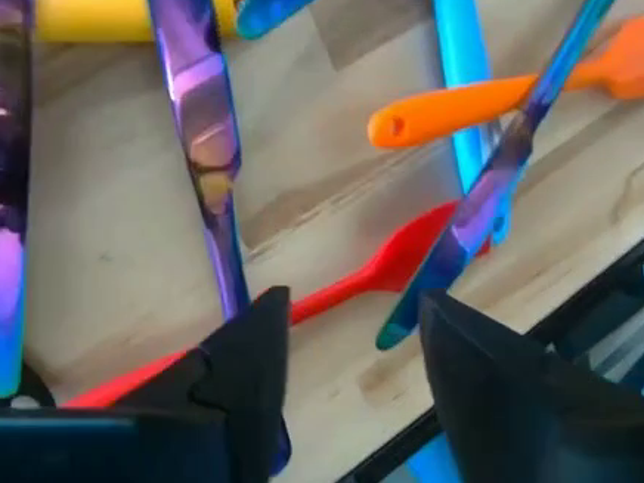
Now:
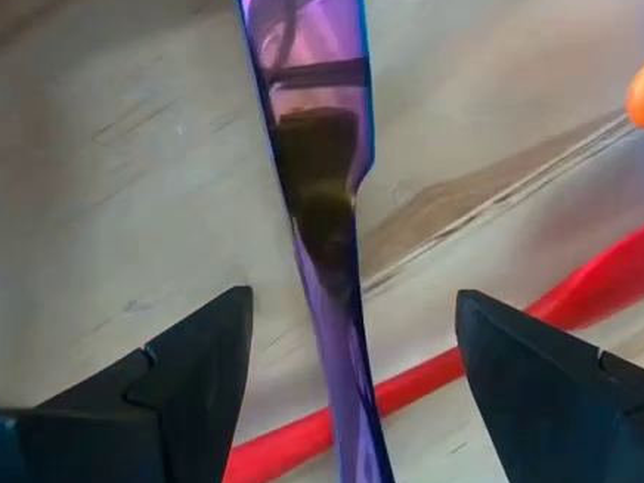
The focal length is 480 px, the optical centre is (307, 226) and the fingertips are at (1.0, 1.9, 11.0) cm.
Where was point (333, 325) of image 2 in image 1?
[227, 270]
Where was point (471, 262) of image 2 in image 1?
[319, 241]
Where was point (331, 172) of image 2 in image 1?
[220, 174]
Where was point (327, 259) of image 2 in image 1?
[216, 226]
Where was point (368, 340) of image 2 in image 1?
[249, 285]
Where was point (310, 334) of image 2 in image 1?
[214, 280]
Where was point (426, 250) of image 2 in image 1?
[288, 233]
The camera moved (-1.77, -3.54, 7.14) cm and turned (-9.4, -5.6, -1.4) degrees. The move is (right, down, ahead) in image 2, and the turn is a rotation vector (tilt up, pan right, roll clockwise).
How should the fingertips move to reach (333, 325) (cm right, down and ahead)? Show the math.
Same point in image 1: (227, 270)
Lens distortion: small
Without the rotation = (227, 270) rotated by (9.4, 5.6, 1.4) degrees = (275, 190)
Parallax in y = 190 - 325 = -135 px
Pixels from centre = 190 - 226 = -36 px
Depth = (focal length · move down - pixels from centre · move ahead) / parallax = (480 · (-3.54) - (-36) · 7.14) / (-135) = (-1699.2 - (-257.04)) / (-135) = -1442.16 / (-135) = 10.7 cm
Right of the camera = (x - centre x) · depth / focal length = (333 - 307) · 10.7 / 480 = 0.6 cm
Down from the camera = (y - centre y) · depth / focal length = (325 - 226) · 10.7 / 480 = 2.2 cm
From the fingertips = (right, down, depth) - fingertips = (0.6, 2.2, 10.7) - (1.0, 1.9, 11.0) = (-0.4, 0.3, -0.3) cm
If I closed now, would that point be between the fingertips? yes
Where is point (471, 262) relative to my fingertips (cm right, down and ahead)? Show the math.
Same point in image 1: (319, 241)
Lens distortion: small
Without the rotation = (319, 241) rotated by (9.4, 5.6, 1.4) degrees = (367, 163)
Parallax in x = 367 - 471 = -104 px
Pixels from centre = 367 - 307 = 60 px
Depth = (focal length · move right - pixels from centre · move ahead) / parallax = (480 · (-1.77) - 60 · 7.14) / (-104) = (-849.6 - 428.4) / (-104) = -1278 / (-104) = 12.3 cm
Right of the camera = (x - centre x) · depth / focal length = (471 - 307) · 12.3 / 480 = 4.2 cm
Down from the camera = (y - centre y) · depth / focal length = (262 - 226) · 12.3 / 480 = 0.9 cm
From the fingertips = (right, down, depth) - fingertips = (4.2, 0.9, 12.3) - (1.0, 1.9, 11.0) = (3.2, -1.0, 1.3) cm
If I closed now, would that point be between the fingertips? no
